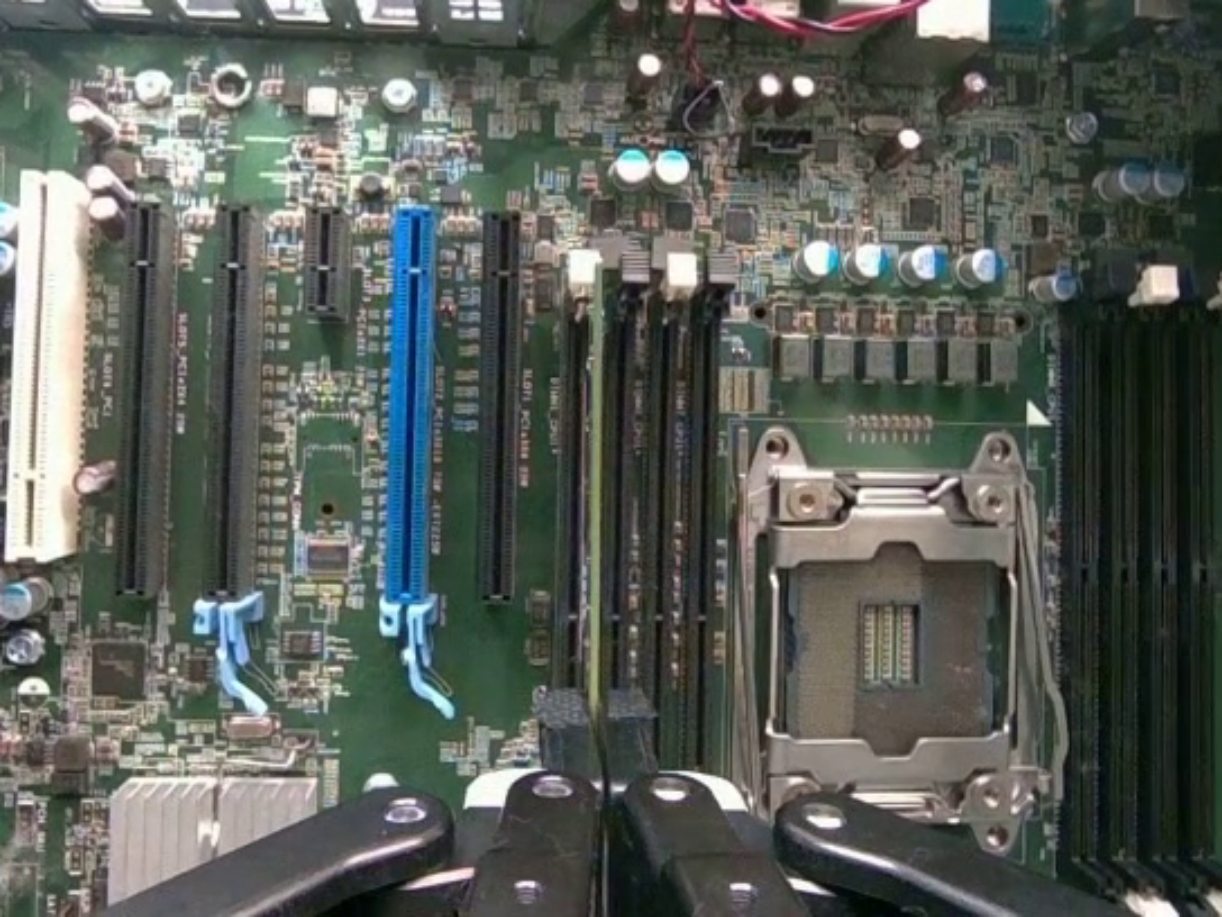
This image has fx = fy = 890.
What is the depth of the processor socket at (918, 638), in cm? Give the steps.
Physical size ≈ 7.5 cm
Opposite edges: (739, 636), (1045, 640)
Apparent size = √((1045 - 739)² + (640 - 636)²) = 306 px
Depth = focal length × physical size / apparent size = 890 × 7.5 / 306 = 21.8 cm
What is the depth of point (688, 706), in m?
0.209
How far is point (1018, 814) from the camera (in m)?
0.210
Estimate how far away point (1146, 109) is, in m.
0.225
